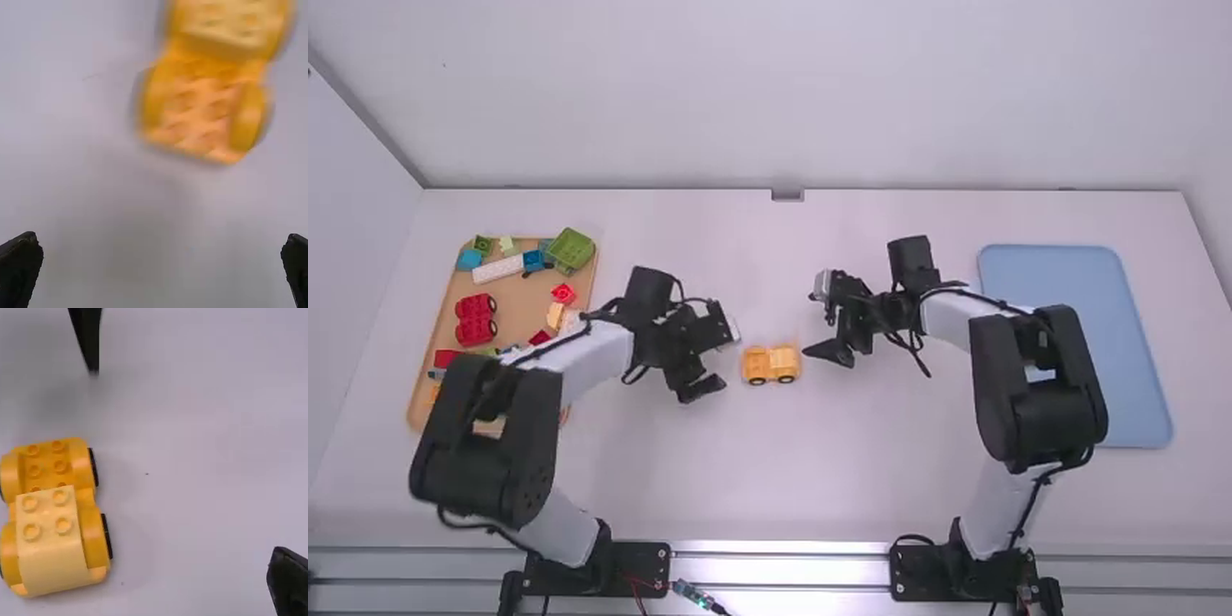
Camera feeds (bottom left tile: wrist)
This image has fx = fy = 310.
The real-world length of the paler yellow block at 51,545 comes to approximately 9.4 centimeters.
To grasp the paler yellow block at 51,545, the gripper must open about 5.2 centimeters.
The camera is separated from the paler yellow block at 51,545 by 15.1 centimeters.
